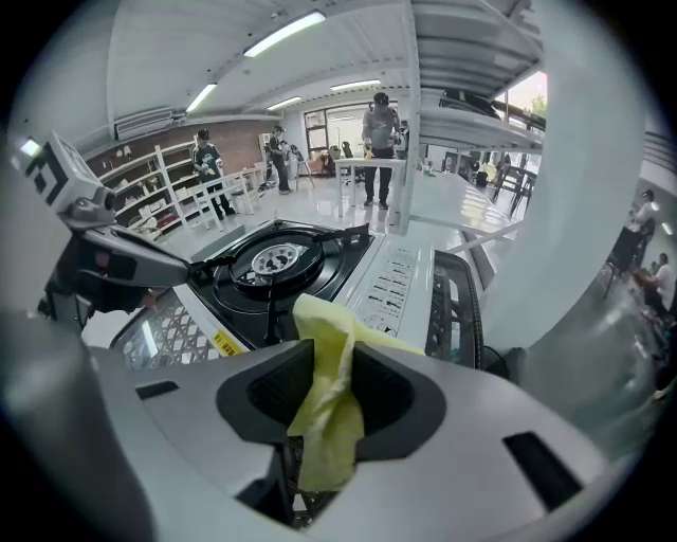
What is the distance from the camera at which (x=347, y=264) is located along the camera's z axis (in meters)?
0.193

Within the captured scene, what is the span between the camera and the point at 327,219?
7.163 feet

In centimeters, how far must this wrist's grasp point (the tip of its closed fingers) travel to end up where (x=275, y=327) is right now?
5.2

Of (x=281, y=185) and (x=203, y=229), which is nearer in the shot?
(x=203, y=229)

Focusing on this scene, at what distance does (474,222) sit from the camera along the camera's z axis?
54.5 centimetres

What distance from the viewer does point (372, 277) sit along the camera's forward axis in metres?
0.169

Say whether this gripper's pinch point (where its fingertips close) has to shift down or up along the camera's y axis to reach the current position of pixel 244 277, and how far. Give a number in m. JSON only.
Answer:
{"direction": "up", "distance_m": 0.037}

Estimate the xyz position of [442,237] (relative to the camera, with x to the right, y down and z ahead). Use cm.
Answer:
(104.3, -26.5, 134.9)

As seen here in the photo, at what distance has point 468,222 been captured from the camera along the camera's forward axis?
21.60 inches

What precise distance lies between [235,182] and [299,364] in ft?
11.289

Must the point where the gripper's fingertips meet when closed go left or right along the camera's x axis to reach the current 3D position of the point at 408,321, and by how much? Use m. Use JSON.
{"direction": "right", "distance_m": 0.070}

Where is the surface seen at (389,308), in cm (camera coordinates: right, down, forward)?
(5.0, 3.9, 13.6)

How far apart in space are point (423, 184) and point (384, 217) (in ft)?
3.315

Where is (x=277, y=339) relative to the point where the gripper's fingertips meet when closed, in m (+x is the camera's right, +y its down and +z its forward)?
(-0.041, 0.010, 0.018)

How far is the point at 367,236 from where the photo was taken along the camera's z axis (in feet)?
0.767

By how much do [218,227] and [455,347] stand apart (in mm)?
3020

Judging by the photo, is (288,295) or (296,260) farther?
(296,260)

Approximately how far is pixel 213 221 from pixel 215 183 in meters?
0.908

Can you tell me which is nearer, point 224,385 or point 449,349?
point 224,385

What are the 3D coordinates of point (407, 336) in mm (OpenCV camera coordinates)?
(59, 57, 115)

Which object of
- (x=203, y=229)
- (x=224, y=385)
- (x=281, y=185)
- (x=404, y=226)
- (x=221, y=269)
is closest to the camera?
(x=224, y=385)

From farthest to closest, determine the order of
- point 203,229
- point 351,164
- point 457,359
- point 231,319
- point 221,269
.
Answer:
point 203,229
point 351,164
point 221,269
point 457,359
point 231,319

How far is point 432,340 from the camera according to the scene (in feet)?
0.617

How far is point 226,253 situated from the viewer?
23.6 cm

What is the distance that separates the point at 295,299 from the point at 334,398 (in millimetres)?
97

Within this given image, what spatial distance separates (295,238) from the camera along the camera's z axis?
0.253m

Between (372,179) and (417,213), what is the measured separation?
6.890 feet
